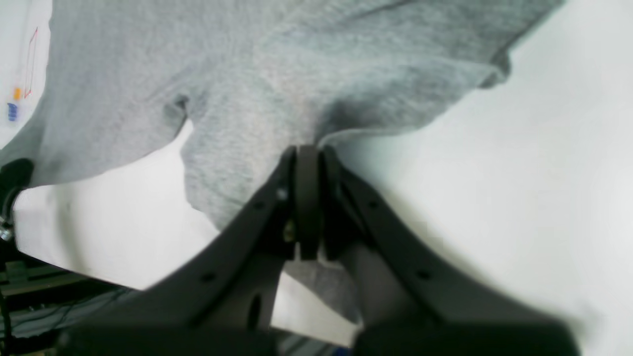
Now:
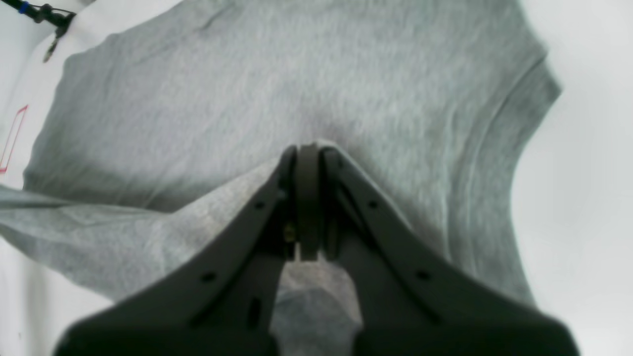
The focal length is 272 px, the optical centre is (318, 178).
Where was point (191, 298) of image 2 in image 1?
on the gripper
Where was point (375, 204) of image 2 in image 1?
on the gripper
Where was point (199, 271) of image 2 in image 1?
on the gripper
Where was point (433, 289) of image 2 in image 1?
on the gripper
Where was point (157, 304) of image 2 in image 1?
on the gripper
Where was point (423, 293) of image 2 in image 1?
on the gripper
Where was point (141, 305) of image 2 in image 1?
on the gripper
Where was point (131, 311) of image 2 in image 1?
on the gripper
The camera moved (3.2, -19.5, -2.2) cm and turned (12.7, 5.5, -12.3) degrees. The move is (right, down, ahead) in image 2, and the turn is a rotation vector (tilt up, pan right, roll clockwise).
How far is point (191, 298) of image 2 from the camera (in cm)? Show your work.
In image 1: it moves with the camera, so can't triangulate
Depth by eye ~ 5.3 cm
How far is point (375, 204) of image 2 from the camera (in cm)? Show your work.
In image 1: it moves with the camera, so can't triangulate
Depth by eye ~ 8.2 cm
